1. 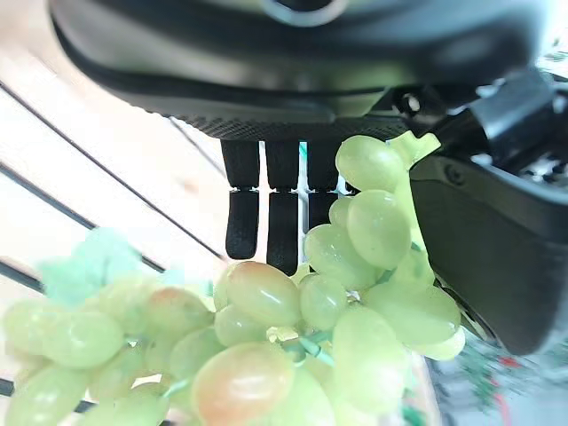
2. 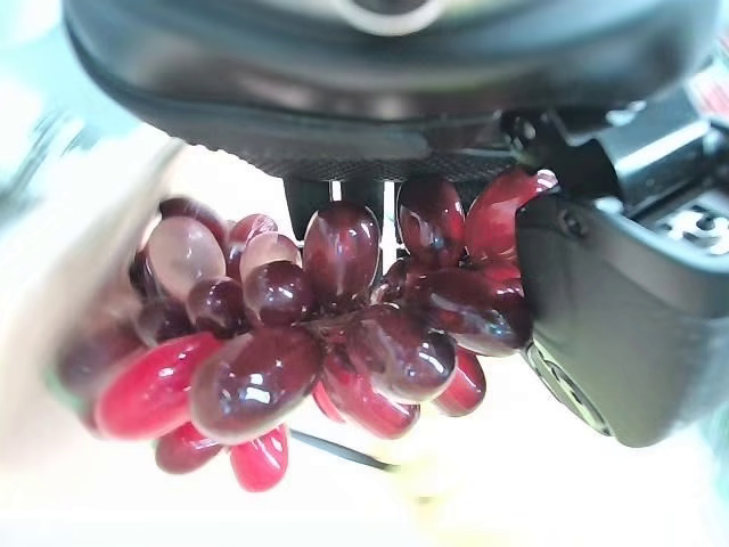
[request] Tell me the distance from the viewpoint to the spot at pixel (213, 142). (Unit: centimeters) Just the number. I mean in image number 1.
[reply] 32.4
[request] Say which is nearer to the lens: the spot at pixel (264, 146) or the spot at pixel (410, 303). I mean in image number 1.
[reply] spot at pixel (410, 303)
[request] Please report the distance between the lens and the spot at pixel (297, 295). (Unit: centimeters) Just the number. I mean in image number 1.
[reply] 8.6
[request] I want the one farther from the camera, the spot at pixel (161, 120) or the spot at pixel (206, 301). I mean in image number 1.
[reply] spot at pixel (161, 120)
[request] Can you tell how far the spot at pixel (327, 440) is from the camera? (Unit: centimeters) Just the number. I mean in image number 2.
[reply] 20.1
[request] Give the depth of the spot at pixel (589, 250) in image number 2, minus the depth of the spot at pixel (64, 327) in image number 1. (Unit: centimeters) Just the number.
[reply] -2.2
